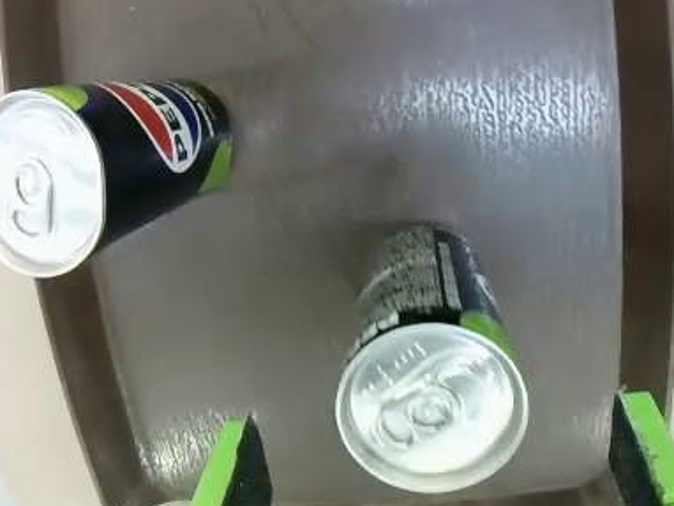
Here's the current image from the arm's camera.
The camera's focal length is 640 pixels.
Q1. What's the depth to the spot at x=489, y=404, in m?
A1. 0.16 m

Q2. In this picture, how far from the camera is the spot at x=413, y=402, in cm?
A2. 17 cm

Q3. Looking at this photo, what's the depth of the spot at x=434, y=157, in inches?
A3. 10 in

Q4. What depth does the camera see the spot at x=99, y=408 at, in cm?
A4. 31 cm

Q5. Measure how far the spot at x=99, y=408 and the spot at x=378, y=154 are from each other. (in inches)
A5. 7 in

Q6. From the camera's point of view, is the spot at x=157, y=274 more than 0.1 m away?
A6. Yes

